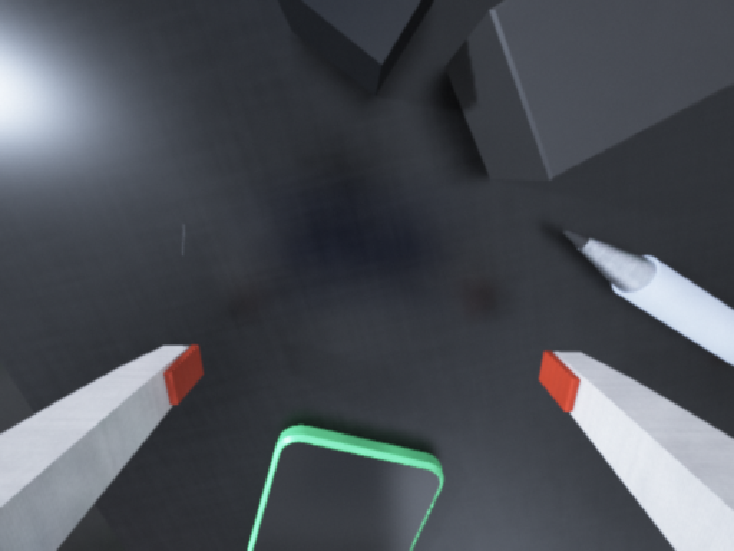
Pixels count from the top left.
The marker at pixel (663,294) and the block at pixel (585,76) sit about 0.081 m from each other.
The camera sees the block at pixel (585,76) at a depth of 0.069 m.
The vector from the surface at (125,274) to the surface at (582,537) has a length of 0.239 m.
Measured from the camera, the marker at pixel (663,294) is 0.108 m away.
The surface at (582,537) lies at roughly 0.163 m from the camera.
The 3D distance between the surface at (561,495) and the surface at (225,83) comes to 0.219 m.
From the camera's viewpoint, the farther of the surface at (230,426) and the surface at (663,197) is the surface at (230,426).
